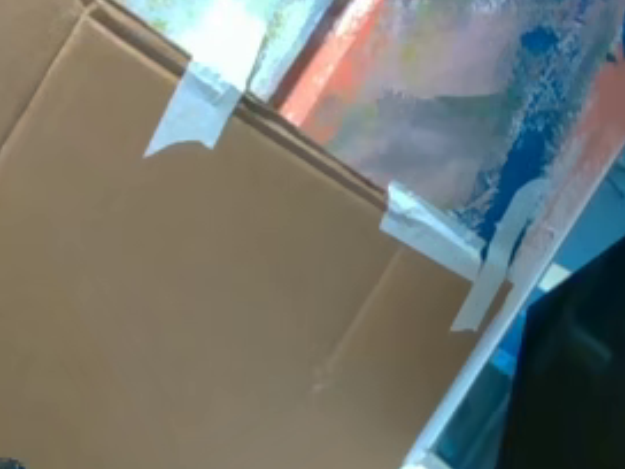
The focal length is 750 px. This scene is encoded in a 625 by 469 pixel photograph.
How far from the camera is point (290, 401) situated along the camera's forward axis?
2.360 feet

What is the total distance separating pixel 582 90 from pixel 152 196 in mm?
506

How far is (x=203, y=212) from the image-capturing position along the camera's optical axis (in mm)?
571

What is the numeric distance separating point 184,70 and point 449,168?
30.9 centimetres

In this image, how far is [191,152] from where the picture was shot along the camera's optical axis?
0.55 m

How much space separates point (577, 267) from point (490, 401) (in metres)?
0.19

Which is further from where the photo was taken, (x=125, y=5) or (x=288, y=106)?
(x=288, y=106)

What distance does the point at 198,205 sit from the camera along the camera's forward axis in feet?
1.86

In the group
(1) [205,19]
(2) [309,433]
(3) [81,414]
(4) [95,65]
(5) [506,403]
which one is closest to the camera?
(4) [95,65]

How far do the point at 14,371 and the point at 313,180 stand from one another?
27.0 cm

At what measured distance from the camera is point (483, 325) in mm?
872

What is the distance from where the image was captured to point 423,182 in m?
0.71

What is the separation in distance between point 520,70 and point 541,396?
370 mm

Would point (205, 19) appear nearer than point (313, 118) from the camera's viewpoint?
Yes

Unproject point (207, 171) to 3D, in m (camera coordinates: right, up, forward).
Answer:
(-0.076, 0.047, 0.559)

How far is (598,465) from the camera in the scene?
0.78 meters

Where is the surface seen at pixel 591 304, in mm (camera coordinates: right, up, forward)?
(321, -80, 839)

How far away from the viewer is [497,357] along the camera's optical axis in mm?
889

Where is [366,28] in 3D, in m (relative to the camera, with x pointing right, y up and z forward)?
(0.044, 0.165, 0.598)

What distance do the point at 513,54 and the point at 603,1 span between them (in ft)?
0.45

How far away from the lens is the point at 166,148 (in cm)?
53.0

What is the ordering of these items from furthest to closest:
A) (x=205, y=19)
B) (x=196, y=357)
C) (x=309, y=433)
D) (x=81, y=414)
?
(x=309, y=433), (x=196, y=357), (x=81, y=414), (x=205, y=19)

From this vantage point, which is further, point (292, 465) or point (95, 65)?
point (292, 465)
